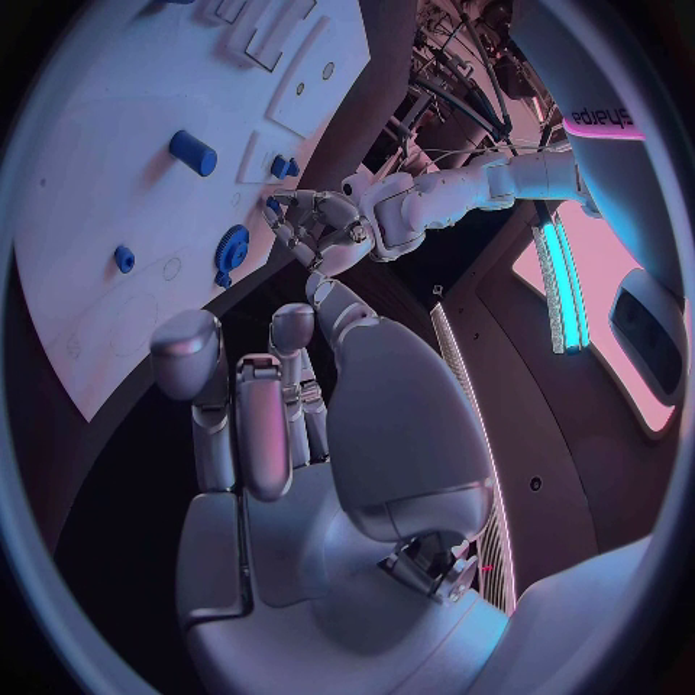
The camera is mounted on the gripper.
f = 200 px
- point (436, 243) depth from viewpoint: 246.0 centimeters
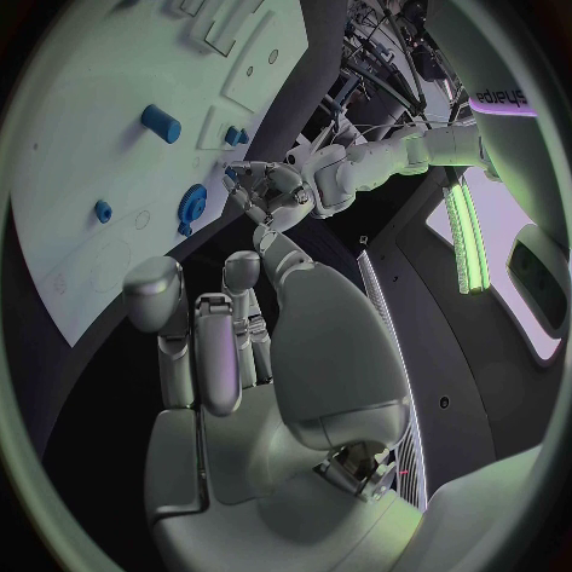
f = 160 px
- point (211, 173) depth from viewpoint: 25.5 centimeters
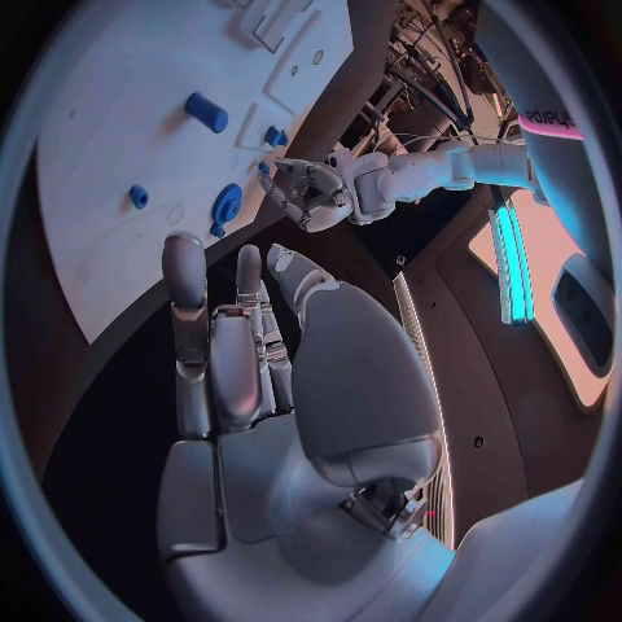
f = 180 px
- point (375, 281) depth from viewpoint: 219.7 centimeters
